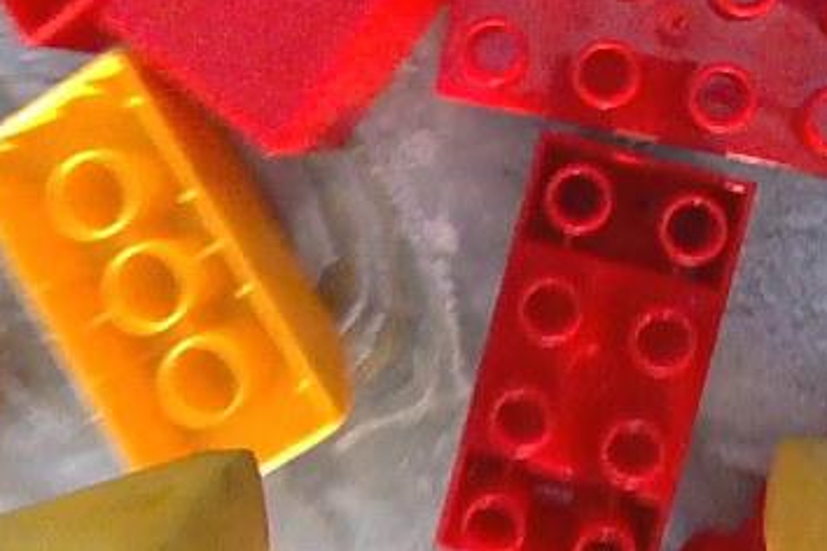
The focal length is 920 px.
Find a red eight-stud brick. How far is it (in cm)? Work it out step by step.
Position in the image: (603, 356)
Opposite edges: (490, 341), (700, 397)
Size in pixels = √((700 − 490)² + (397 − 341)²) = 217 px
Actual size ≈ 3.1 cm
Depth = focal length × actual size ÷ size in pixels = 920 × 3.1 ÷ 217 = 13.1 cm
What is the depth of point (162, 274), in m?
0.14
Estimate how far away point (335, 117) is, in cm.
13.6
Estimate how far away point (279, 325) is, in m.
0.13
